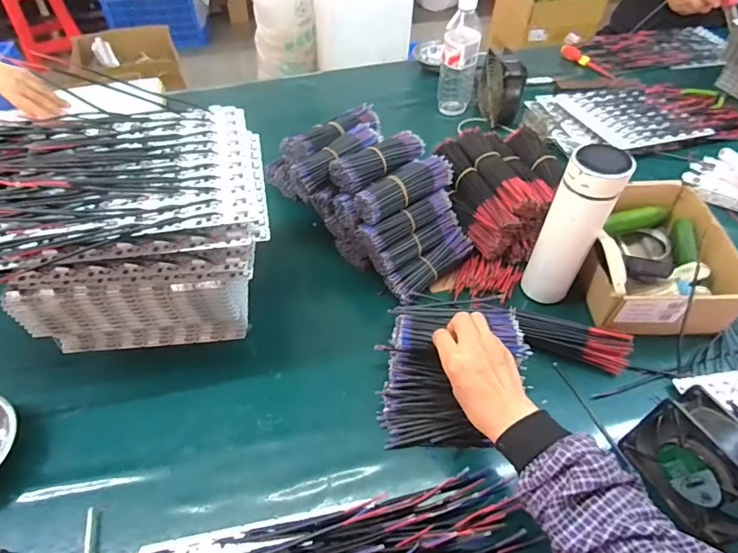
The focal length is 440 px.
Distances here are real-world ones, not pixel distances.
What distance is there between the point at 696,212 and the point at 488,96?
0.44 m

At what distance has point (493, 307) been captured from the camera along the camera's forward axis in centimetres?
60.2

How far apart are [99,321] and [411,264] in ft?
1.34

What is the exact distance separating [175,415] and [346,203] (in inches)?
14.10

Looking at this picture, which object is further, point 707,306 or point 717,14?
point 717,14

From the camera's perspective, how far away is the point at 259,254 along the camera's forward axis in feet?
2.74

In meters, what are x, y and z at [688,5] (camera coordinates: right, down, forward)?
(0.813, -0.691, 1.218)

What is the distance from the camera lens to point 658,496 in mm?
482

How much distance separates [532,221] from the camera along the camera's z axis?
65.7 centimetres

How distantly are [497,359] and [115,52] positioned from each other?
1.94 m

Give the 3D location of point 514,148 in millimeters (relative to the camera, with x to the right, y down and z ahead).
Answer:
(230, -203, 736)

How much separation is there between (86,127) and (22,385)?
34.4 centimetres

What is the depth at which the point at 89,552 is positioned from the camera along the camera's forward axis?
41.4 cm

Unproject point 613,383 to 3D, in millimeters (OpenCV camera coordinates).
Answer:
(303, 135, 569)

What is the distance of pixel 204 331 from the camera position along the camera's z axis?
1.931 ft

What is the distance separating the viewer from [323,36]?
1.95 meters

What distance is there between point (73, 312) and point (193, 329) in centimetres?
14.3

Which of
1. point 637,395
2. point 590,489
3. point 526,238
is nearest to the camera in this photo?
point 590,489

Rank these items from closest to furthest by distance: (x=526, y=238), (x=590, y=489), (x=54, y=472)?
(x=590, y=489), (x=54, y=472), (x=526, y=238)

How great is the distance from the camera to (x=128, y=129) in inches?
19.40

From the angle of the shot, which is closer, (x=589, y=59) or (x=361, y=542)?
(x=361, y=542)

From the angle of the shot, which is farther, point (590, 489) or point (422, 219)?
point (422, 219)

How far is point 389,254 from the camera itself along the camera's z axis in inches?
24.58
